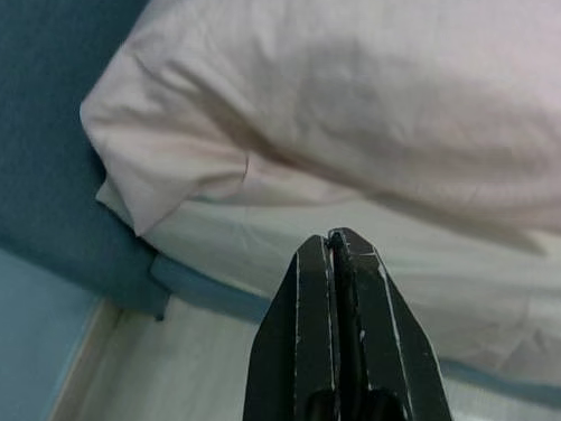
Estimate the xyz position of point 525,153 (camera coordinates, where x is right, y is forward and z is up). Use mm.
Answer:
(150, 269, 35)

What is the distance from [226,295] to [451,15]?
464 millimetres

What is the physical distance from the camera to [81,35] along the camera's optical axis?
41.0 centimetres

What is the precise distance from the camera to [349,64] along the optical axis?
0.28m

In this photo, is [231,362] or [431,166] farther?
[231,362]

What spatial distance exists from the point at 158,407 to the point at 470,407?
503 millimetres

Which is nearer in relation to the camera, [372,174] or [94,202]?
[372,174]

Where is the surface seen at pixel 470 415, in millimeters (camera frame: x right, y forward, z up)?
(285, 670, -308)

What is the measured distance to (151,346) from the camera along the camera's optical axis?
2.657 feet

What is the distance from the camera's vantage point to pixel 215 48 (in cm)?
30.2

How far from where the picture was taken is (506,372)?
43.4 centimetres

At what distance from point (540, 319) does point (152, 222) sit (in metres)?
0.34

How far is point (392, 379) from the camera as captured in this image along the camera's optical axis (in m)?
0.07

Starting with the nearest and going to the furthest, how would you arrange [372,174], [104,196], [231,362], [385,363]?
1. [385,363]
2. [372,174]
3. [104,196]
4. [231,362]

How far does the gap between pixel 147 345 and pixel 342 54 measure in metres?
0.69

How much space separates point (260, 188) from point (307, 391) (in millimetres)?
325

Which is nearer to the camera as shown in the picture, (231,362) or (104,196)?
(104,196)

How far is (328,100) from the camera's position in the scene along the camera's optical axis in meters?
0.30

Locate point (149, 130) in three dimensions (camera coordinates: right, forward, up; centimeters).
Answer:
(-10.5, 35.8, 6.4)

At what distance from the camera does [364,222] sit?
1.220 feet

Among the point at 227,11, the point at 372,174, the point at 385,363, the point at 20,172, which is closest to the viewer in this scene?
the point at 385,363

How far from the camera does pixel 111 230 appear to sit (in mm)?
524

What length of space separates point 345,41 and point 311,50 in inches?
0.88
